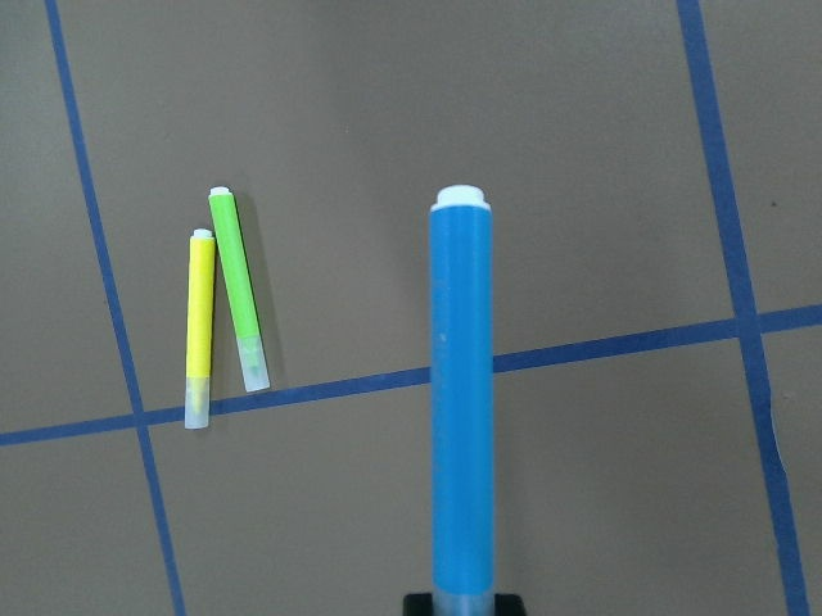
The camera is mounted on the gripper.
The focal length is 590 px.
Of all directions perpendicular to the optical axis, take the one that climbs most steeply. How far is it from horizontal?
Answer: around 19 deg
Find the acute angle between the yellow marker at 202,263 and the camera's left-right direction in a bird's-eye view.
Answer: around 85 deg
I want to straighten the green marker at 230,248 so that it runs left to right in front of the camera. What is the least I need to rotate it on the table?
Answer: around 79 deg
